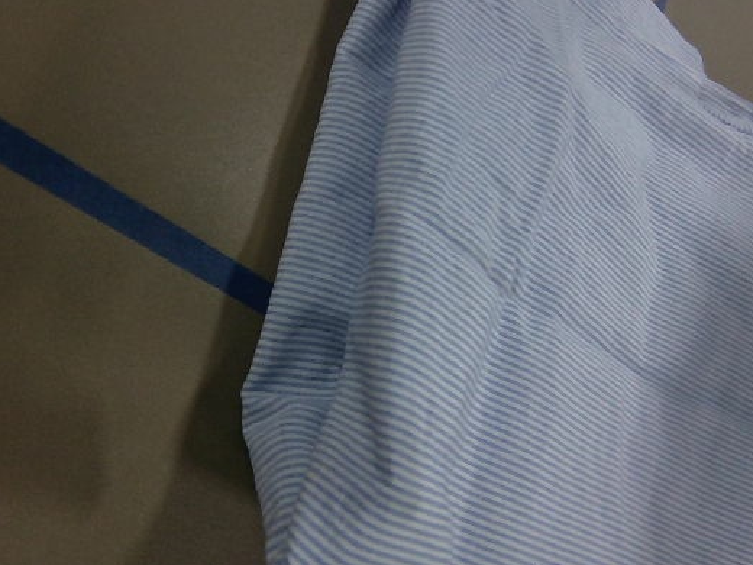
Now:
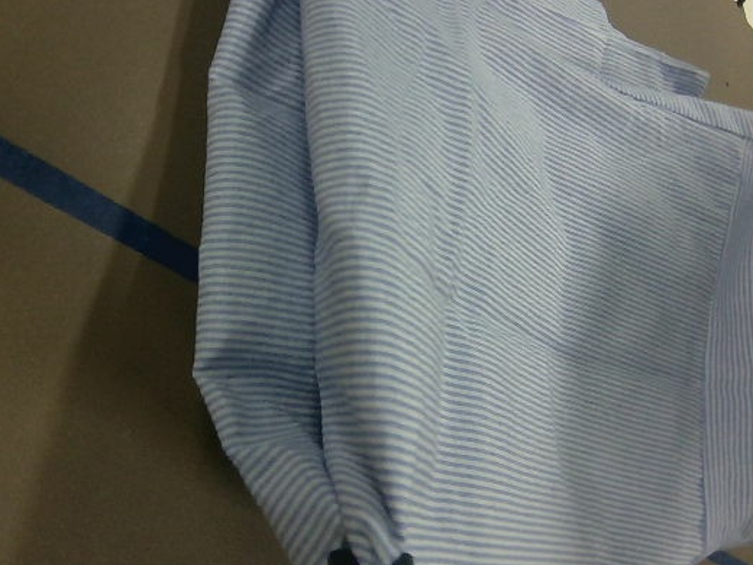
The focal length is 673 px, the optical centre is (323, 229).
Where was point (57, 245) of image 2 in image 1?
[170, 298]
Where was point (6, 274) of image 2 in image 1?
[124, 328]
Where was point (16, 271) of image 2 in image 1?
[133, 325]
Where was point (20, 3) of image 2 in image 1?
[139, 58]
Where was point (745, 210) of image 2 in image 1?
out of view
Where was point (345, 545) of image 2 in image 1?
out of view
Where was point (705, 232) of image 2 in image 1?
out of view
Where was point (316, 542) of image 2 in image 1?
out of view
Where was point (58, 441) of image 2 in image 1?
[169, 495]
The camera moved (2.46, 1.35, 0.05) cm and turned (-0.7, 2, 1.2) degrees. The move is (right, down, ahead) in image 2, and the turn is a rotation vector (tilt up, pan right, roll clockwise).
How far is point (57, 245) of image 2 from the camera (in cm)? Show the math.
In image 1: (170, 298)
Lens distortion: small
Without the rotation = (170, 298) rotated by (0.7, -2, -1.2) degrees = (147, 294)
Parallax in x = 147 - 57 = 90 px
Pixels from centre = 147 - 323 = -176 px
Depth = (focal length * move right - pixels from centre * move ahead) / parallax = (673 * 2.46 - (-176) * 0.05) / 90 = (1655.58 - (-8.8)) / 90 = 1664.38 / 90 = 18.5 cm
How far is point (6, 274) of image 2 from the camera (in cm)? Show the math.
In image 1: (124, 328)
Lens distortion: small
Without the rotation = (124, 328) rotated by (0.7, -2, -1.2) degrees = (101, 325)
Parallax in x = 101 - 6 = 95 px
Pixels from centre = 101 - 323 = -222 px
Depth = (focal length * move right - pixels from centre * move ahead) / parallax = (673 * 2.46 - (-222) * 0.05) / 95 = (1655.58 - (-11.1)) / 95 = 1666.68 / 95 = 17.5 cm
